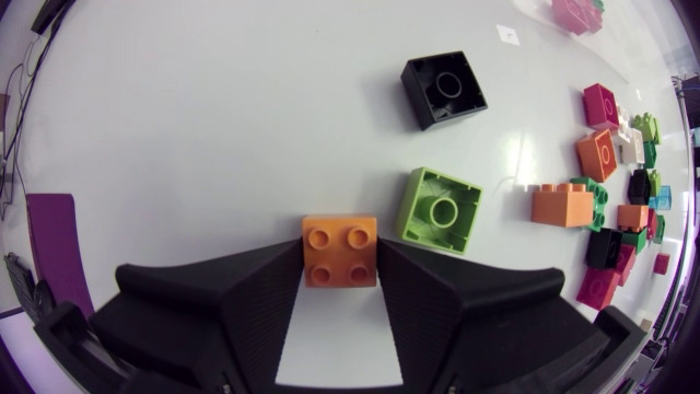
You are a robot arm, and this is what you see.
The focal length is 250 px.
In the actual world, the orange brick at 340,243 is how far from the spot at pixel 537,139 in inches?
5.4 inches.
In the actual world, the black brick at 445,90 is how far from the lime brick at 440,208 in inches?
2.2 inches.
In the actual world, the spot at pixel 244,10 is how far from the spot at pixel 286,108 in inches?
3.2 inches.
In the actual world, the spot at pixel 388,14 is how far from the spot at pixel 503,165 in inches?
4.4 inches.
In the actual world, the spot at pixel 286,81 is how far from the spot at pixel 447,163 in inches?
3.8 inches.
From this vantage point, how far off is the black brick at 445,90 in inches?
4.2 inches.
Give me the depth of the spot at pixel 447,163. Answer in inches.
4.7 inches.
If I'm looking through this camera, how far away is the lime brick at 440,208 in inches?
4.1 inches.
